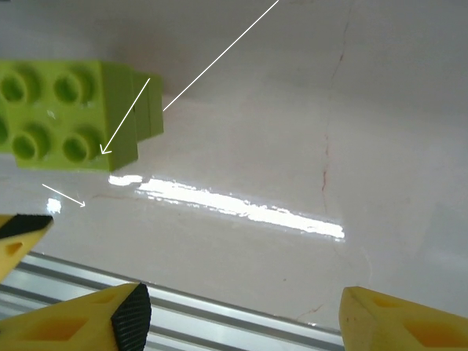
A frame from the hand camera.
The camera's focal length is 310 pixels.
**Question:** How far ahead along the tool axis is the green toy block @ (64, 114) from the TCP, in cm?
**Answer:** 1.8

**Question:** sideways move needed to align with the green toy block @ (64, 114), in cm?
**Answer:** 5.1 to the left

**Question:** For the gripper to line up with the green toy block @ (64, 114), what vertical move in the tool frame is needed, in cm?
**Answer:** 5.2 up

